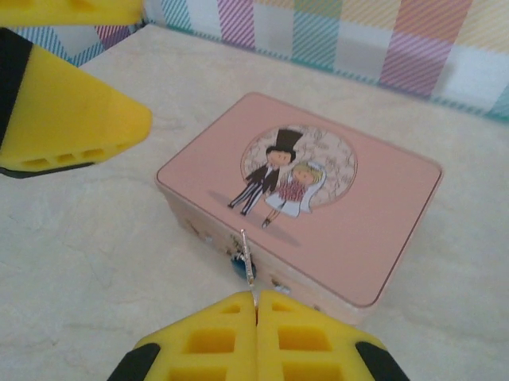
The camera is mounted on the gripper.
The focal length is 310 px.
width of the pink rectangular tin at (329, 200):
24 centimetres
depth at the pink rectangular tin at (329, 200):
29 centimetres
